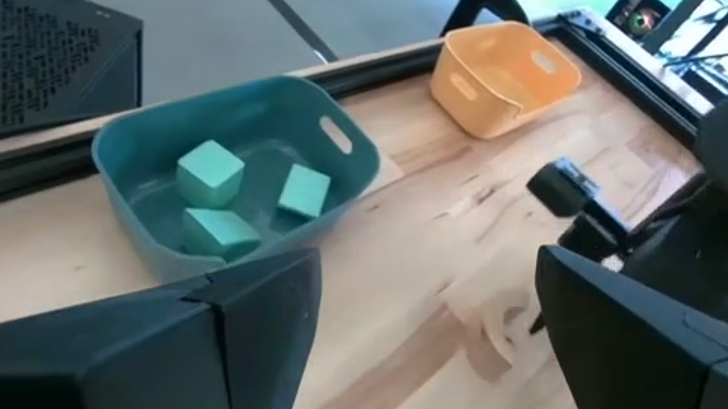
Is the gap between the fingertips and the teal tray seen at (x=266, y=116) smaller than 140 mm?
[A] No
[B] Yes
A
